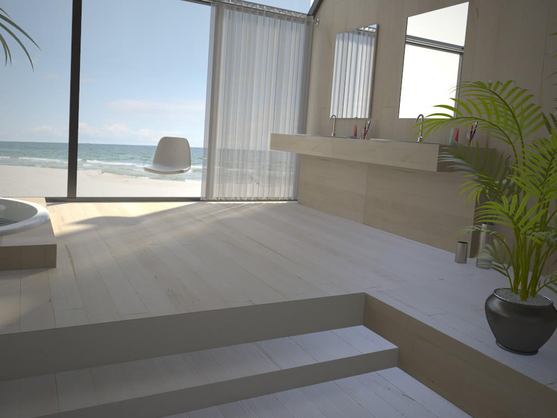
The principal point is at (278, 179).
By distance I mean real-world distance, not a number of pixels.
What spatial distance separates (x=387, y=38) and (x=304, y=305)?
2942mm

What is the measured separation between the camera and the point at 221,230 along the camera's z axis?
3725mm

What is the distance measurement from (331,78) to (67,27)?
11.1m

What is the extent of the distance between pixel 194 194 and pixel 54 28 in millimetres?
6170

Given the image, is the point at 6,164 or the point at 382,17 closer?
the point at 382,17

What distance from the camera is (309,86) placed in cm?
556

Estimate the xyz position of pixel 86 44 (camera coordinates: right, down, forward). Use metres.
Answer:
(-5.51, -3.89, 13.81)

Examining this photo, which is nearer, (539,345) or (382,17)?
(539,345)

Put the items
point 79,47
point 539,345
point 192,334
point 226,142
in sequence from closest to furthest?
1. point 539,345
2. point 192,334
3. point 79,47
4. point 226,142

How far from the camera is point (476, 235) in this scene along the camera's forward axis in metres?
3.38

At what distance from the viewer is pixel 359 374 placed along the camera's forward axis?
84.1 inches

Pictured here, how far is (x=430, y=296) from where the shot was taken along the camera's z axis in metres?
2.46

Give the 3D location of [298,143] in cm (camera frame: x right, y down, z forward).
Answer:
(20, -35, 469)

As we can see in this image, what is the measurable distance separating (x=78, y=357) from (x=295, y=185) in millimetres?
3907

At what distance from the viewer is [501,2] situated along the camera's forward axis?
333 cm

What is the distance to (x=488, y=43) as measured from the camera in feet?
11.2

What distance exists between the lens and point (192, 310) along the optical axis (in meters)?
2.05

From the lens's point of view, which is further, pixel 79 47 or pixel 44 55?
pixel 44 55

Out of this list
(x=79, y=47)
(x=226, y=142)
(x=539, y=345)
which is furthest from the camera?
(x=226, y=142)

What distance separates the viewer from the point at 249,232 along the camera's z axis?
12.2ft

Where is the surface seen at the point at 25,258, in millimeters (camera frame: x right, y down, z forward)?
(-1281, 395, 2436)

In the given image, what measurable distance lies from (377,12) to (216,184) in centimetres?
233

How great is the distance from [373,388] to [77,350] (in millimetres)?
1201
